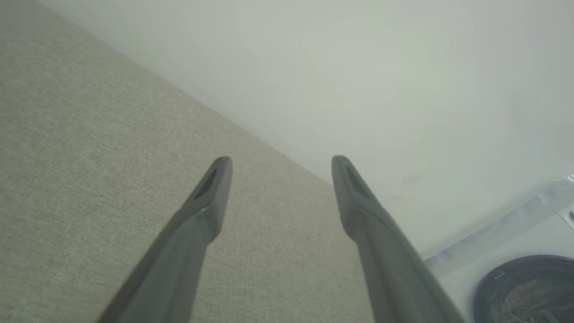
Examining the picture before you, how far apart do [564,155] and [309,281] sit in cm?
110.2

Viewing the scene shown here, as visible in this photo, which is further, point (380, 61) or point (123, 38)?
point (380, 61)

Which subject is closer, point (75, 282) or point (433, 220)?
point (75, 282)

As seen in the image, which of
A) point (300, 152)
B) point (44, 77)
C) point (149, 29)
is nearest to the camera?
point (44, 77)

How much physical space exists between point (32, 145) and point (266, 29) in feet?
1.490

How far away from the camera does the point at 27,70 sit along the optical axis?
232 millimetres

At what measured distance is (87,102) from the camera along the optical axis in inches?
10.15

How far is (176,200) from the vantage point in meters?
0.254

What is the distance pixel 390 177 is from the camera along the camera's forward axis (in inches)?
32.68

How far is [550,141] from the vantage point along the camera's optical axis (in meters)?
0.812

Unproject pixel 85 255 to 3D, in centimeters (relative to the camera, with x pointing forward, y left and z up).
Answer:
(17.5, 14.0, -6.6)

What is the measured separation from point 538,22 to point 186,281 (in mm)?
928

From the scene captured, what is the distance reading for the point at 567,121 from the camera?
0.763m

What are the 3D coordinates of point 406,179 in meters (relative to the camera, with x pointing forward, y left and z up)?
(0.846, -0.400, -0.059)

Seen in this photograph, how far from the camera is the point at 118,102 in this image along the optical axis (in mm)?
290

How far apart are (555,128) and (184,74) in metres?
1.146

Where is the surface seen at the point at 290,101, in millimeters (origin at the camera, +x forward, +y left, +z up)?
(627, -7, 152)

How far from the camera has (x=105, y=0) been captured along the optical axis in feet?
1.492

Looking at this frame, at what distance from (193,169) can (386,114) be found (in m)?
0.566

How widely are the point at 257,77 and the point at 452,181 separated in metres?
0.770

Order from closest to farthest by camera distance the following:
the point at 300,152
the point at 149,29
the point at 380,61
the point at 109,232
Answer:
1. the point at 109,232
2. the point at 149,29
3. the point at 380,61
4. the point at 300,152

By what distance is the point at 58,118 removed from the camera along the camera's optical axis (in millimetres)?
223
